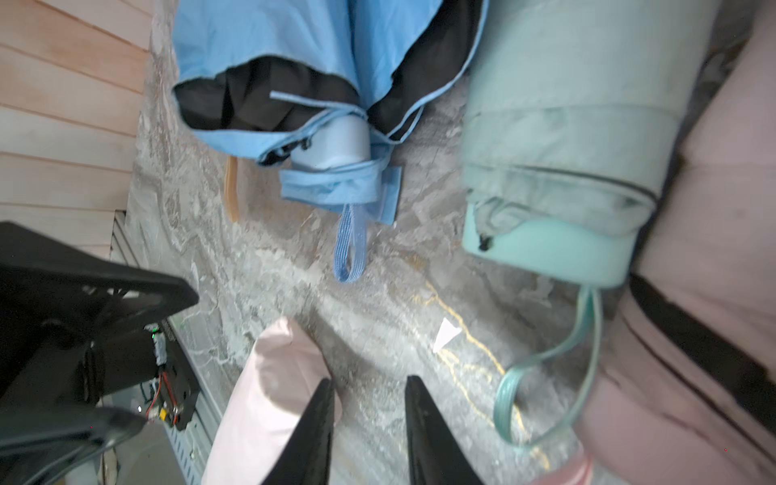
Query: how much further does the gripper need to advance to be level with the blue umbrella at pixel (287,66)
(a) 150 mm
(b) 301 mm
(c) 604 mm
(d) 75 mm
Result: (d)
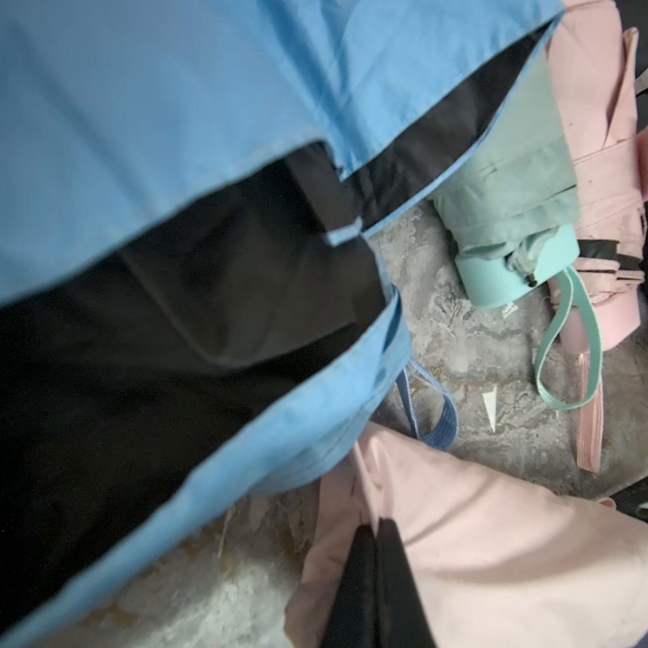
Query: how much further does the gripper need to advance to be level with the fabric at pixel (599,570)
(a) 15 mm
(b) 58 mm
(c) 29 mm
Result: (a)
